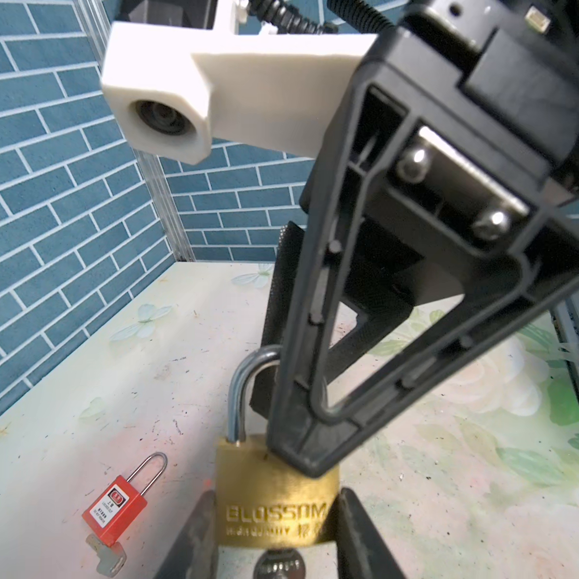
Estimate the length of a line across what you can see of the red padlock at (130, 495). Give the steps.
True span ≈ 4.1 cm
Edges: (114, 480), (144, 508)
Span in the image = sqrt((144 - 114)^2 + (508 - 480)^2) = 41 px
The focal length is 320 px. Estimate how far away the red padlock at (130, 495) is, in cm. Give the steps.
Depth = focal length * true span / span in the image = 320 * 4.1 / 41 = 32.0 cm
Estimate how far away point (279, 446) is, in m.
0.074
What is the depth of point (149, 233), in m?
0.754
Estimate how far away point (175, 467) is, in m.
0.360
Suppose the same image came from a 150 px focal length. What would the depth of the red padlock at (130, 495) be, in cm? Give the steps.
Depth = focal length * true span / span in the image = 150 * 4.1 / 41 = 15.0 cm
